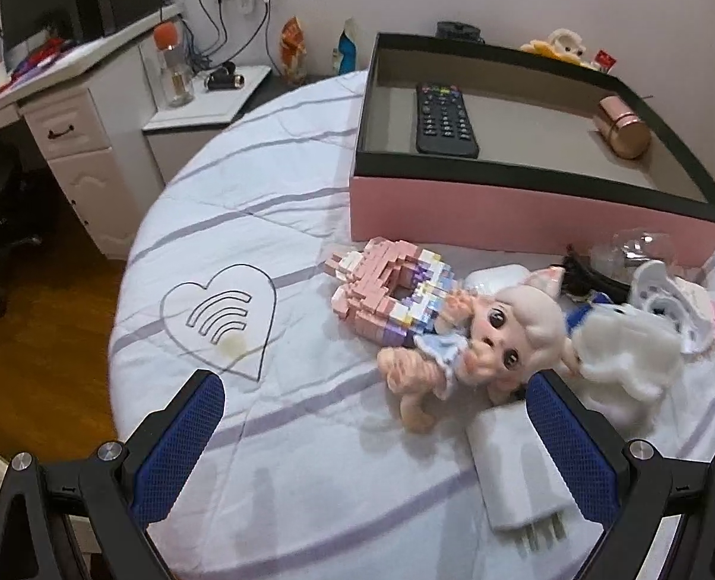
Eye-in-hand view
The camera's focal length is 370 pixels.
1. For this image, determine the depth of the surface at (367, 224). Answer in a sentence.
The surface at (367, 224) lies at roughly 8.1 inches from the camera.
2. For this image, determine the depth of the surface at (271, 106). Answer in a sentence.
The surface at (271, 106) lies at roughly 12.3 inches from the camera.
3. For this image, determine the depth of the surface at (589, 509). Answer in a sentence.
The surface at (589, 509) lies at roughly 2.4 inches from the camera.
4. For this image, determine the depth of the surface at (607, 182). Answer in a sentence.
The surface at (607, 182) lies at roughly 6.5 inches from the camera.
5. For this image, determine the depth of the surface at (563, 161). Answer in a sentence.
The surface at (563, 161) lies at roughly 10.4 inches from the camera.
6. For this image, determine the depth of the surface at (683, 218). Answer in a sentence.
The surface at (683, 218) lies at roughly 6.7 inches from the camera.
